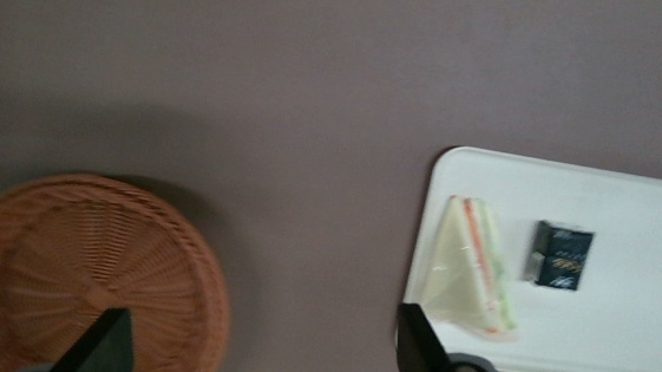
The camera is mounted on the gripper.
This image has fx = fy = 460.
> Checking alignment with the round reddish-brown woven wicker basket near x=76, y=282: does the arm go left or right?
left
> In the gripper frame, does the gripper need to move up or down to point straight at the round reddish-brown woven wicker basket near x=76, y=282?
down
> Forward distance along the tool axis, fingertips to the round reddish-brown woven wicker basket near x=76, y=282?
around 12.8 inches
